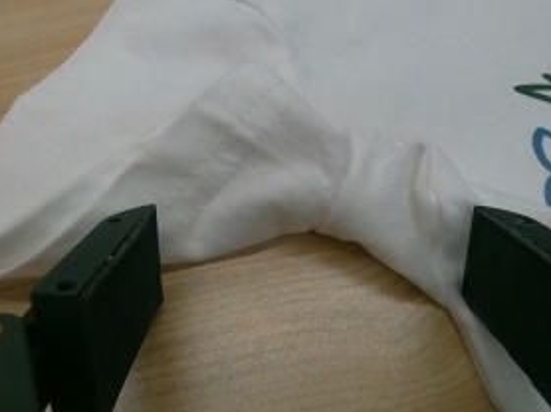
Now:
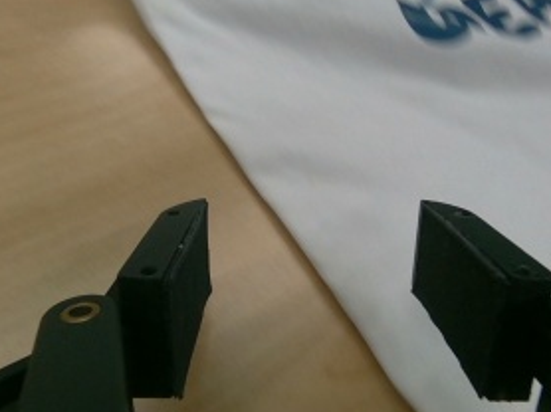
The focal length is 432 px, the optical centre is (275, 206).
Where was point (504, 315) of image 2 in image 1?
on the gripper
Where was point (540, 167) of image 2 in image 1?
out of view
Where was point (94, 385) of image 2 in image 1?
on the gripper
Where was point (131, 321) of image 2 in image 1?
on the gripper
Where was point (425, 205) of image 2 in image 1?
on the gripper
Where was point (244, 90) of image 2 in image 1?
out of view
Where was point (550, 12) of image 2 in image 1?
out of view
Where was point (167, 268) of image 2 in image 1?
on the gripper
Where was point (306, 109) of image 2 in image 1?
out of view
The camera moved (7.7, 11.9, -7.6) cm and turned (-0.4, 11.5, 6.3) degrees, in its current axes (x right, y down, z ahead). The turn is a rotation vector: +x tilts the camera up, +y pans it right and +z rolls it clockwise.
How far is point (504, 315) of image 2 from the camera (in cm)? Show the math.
In image 1: it moves with the camera, so can't triangulate
Estimated depth ≈ 7.0 cm
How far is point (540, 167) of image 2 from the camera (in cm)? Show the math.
In image 1: out of view, so can't triangulate
Estimated depth ≈ 16.1 cm
